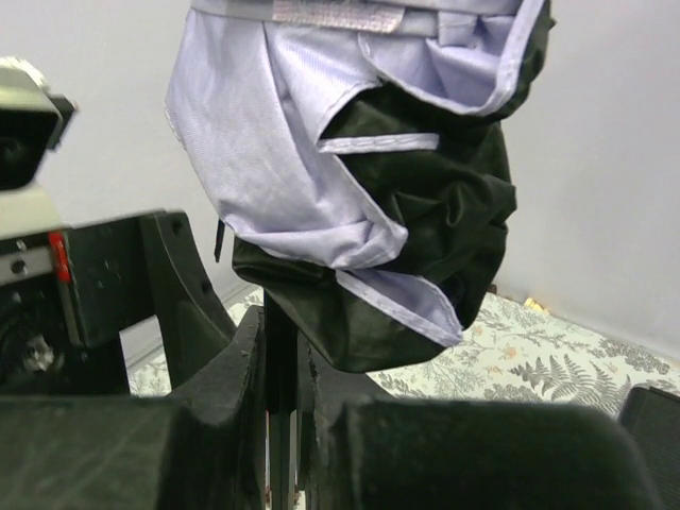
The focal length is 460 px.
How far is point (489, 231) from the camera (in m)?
0.08
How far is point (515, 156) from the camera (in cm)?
64.1
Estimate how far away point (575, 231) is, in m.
0.63
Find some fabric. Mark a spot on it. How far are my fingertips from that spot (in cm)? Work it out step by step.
Where the fingertips would meet: at (282, 317), depth ≈ 14.9 cm
Fabric: at (335, 122), depth ≈ 6.7 cm
Ahead = object depth - fingertip depth = 6.7 - 14.9 = -8.2 cm
Right of the fingertips ≈ 0.8 cm
Down from the fingertips ≈ -3.8 cm
Straight-line distance = sqrt(ahead^2 + right^2 + down^2) = sqrt((-8.2)^2 + 0.8^2 + (-3.8)^2) = 9.1 cm
